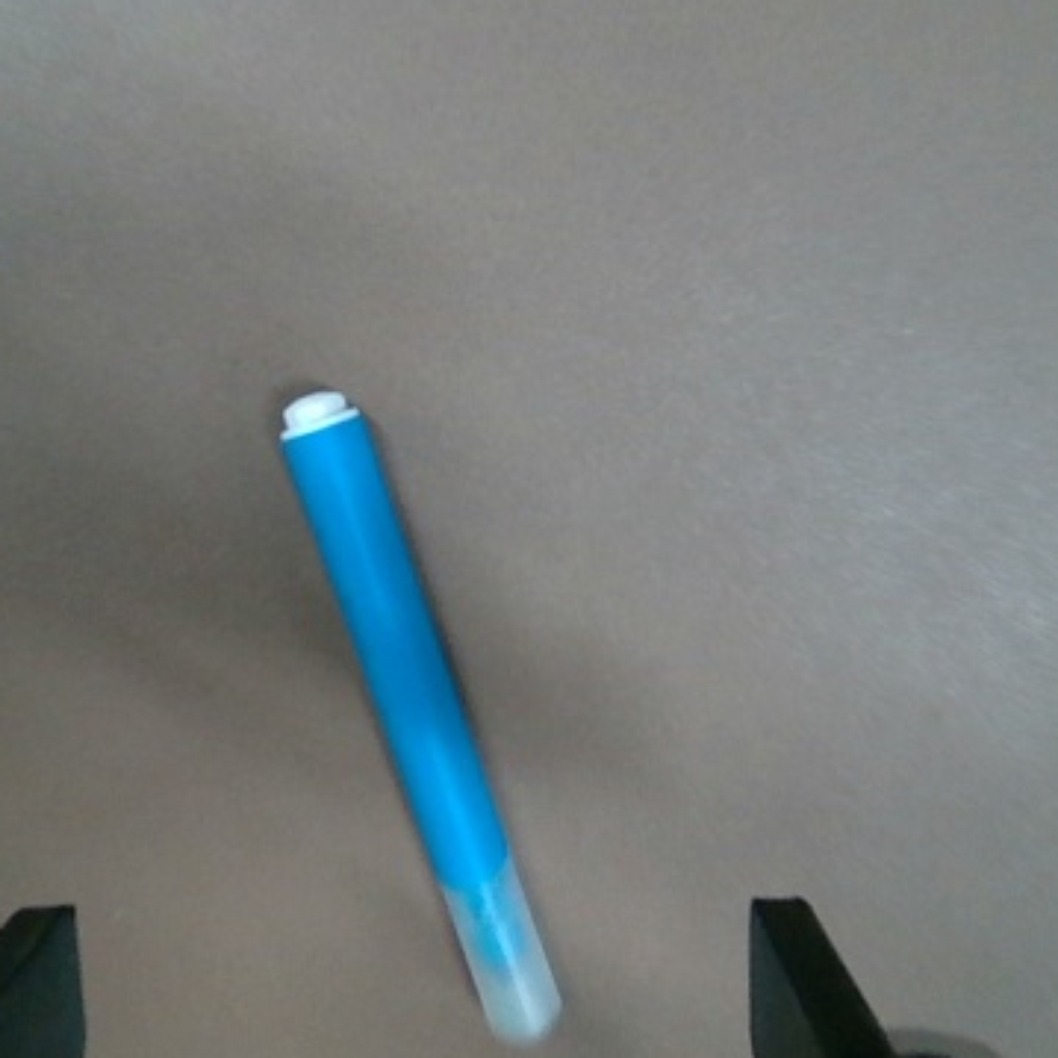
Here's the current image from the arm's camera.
I'm about to grab the blue marker @ (411, 682). How wide is it, in cm? Tell me briefly.
My estimate is 1.7 cm.
Can u tell how long the blue marker @ (411, 682) is
I need it in cm. Tell me briefly.
13.5 cm, roughly.
Give the depth of the blue marker @ (411, 682) relative to the camera. I need it in cm. Tell me briefly.
21.4 cm from the camera.
